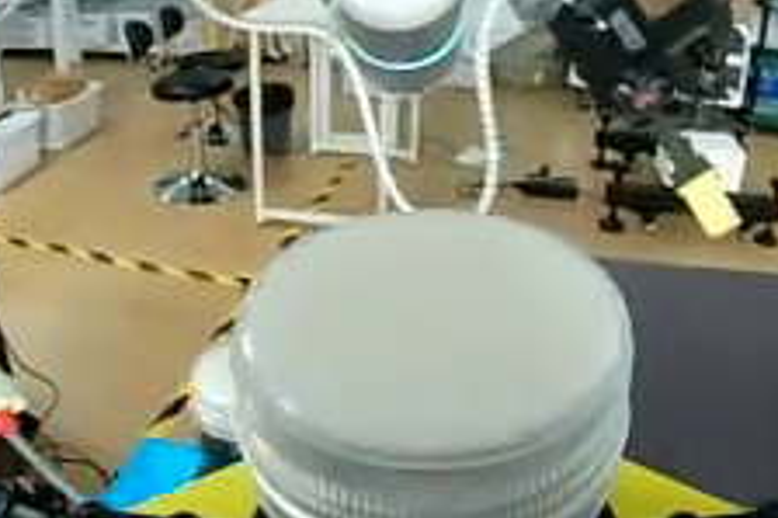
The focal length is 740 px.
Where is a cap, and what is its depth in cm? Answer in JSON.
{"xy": [435, 384], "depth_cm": 7.3}
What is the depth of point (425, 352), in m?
0.08
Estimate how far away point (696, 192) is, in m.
0.44
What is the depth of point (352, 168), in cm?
295.1
